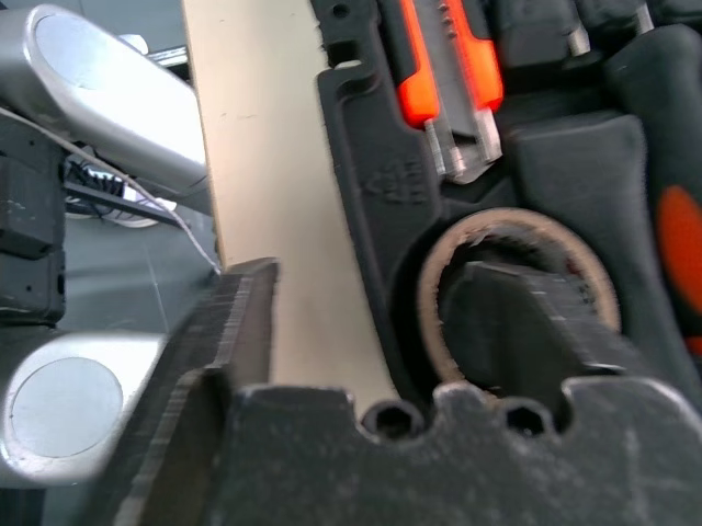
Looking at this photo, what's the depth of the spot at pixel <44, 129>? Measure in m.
0.289 m

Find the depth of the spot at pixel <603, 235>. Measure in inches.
4.4 in

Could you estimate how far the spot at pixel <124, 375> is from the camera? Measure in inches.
10.3 in

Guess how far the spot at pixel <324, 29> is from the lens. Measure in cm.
12.5 cm

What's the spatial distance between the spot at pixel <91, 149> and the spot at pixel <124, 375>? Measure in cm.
17.2 cm

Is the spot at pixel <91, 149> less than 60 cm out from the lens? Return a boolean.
true

